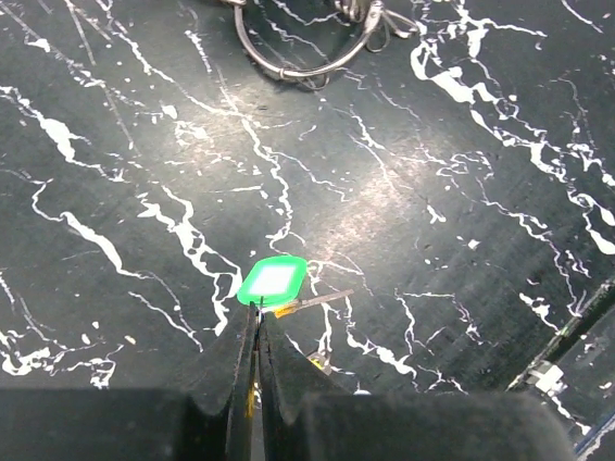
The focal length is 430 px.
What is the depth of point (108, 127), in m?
0.258
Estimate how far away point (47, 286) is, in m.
0.269
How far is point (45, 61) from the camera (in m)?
0.250
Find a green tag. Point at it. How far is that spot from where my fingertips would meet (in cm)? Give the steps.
Where the fingertips would meet: at (254, 318), depth ≈ 14.9 cm
Green tag: at (273, 282), depth ≈ 15.1 cm
Ahead = object depth - fingertip depth = 15.1 - 14.9 = 0.2 cm
Right of the fingertips ≈ 0.7 cm
Down from the fingertips ≈ -1.2 cm
Total distance = √(ahead² + right² + down²) = √(0.2² + 0.7² + (-1.2)²) = 1.4 cm
